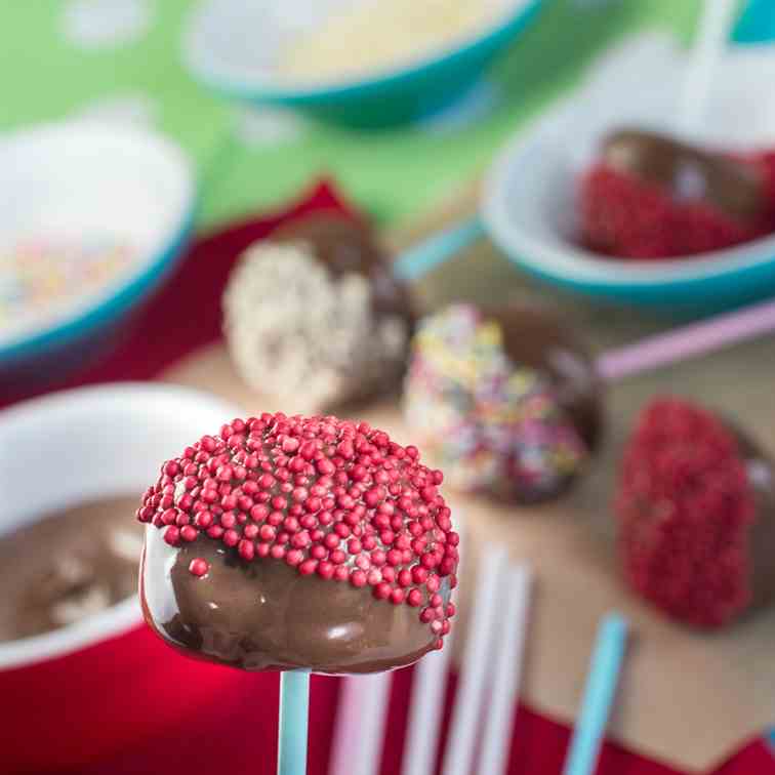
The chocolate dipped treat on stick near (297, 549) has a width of 39 millimeters.
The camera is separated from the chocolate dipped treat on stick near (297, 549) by 219 millimeters.
